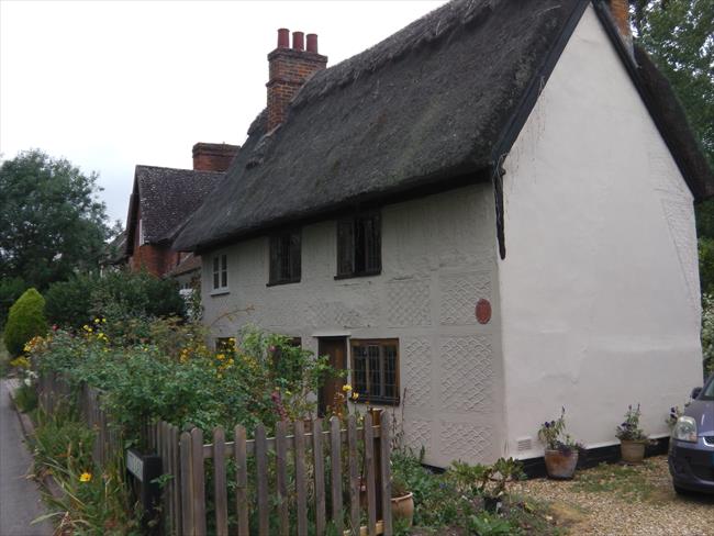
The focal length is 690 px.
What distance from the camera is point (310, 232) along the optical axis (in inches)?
524

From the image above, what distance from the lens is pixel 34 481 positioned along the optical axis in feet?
27.7

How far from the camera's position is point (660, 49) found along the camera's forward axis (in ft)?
76.7

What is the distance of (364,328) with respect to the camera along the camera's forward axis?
463 inches

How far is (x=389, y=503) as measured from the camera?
19.2 feet

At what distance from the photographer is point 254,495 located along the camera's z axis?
214 inches

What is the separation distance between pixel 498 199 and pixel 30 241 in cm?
3579

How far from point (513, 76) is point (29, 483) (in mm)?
8235

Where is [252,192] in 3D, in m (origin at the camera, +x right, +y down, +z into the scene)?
(-2.38, -1.71, 15.74)

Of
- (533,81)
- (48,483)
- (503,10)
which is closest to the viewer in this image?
(48,483)

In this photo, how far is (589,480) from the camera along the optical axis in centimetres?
926

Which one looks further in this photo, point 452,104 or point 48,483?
point 452,104

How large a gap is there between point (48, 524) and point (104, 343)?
5.44 m

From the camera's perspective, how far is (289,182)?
1398cm

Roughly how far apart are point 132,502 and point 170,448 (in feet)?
4.06

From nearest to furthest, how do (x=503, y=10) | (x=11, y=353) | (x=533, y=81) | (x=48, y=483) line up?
1. (x=48, y=483)
2. (x=533, y=81)
3. (x=503, y=10)
4. (x=11, y=353)

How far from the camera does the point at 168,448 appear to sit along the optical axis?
523cm

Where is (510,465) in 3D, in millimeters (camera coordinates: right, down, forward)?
(1464, 1884, 6625)

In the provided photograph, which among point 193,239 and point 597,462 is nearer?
point 597,462

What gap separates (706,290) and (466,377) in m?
9.53

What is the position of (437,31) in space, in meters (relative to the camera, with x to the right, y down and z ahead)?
(1.54, -4.50, 13.20)

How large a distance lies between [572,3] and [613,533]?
7.56 m

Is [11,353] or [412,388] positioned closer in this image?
[412,388]
